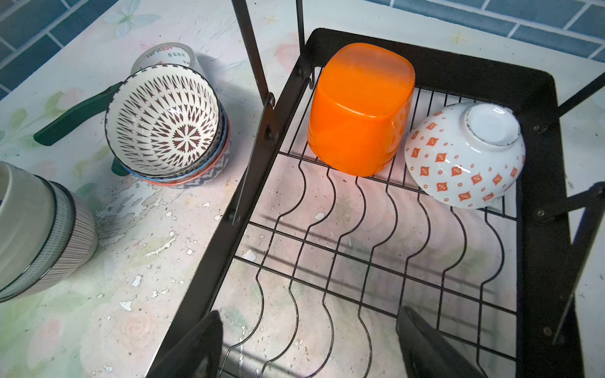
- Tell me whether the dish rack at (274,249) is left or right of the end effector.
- Left.
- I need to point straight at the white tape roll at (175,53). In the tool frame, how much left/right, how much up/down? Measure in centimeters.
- 19.9 cm left; 12.7 cm up.
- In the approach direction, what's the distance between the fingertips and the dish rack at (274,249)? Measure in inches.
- Around 5.3 in.
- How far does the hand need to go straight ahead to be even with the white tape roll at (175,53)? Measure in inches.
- Around 12.9 in.
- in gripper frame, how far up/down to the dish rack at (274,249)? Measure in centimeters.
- 7.5 cm down.
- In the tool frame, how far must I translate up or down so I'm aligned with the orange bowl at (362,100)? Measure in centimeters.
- 7.5 cm up.
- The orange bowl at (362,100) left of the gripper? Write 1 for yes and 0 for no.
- 0
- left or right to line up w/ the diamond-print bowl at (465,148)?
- Right.
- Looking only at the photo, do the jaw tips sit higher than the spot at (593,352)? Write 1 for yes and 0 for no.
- 1.
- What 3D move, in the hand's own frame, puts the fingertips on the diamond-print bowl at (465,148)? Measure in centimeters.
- 15.3 cm right; 3.6 cm up; 13.8 cm forward.
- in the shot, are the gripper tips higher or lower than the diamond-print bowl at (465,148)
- Lower.
